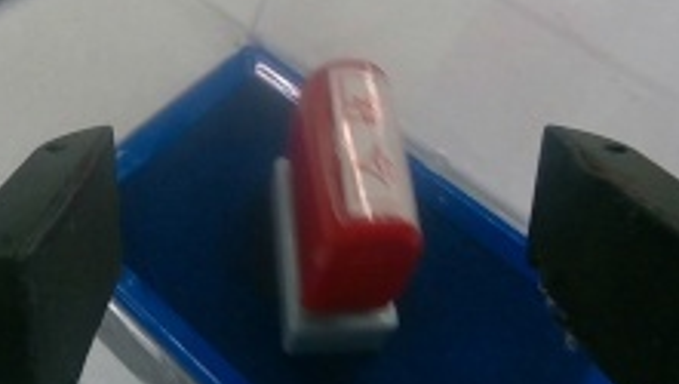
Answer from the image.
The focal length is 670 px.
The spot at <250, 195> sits 0.18 metres from the camera.
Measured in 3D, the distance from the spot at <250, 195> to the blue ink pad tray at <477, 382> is 0.07 metres.
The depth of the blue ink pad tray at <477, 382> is 0.16 metres.
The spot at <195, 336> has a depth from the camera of 0.15 metres.
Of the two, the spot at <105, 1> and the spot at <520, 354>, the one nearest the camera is the spot at <520, 354>.
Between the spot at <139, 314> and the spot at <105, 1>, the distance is 0.12 metres.
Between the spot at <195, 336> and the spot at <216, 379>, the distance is 0.01 metres.
